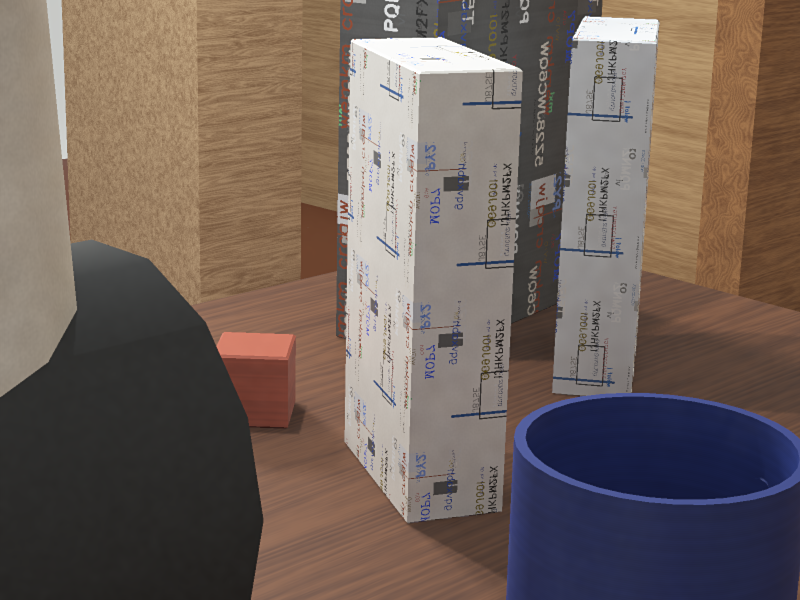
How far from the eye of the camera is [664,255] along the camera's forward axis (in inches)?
165.45

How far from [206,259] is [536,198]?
98.71 inches

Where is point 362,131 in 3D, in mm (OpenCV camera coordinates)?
(-15, -67, 624)

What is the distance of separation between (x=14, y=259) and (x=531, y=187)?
58.6cm

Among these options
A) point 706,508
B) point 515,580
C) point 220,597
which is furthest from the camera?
point 515,580

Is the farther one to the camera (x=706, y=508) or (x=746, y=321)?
(x=746, y=321)

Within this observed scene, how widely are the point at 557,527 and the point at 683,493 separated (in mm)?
73

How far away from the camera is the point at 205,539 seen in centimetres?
29.0

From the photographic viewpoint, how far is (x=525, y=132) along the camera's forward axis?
2.694 feet

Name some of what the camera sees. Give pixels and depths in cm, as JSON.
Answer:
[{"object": "block", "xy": [262, 375], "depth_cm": 68.8}]

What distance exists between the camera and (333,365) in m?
0.778

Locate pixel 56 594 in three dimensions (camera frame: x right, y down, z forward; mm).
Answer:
(-58, 50, 269)

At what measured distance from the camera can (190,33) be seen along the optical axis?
317.1 cm

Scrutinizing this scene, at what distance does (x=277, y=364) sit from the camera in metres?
0.686

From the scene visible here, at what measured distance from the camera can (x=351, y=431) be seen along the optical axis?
2.196 feet

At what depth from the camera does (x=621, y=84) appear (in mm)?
699

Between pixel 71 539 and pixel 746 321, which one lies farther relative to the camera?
pixel 746 321

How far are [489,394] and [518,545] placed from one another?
0.626 ft
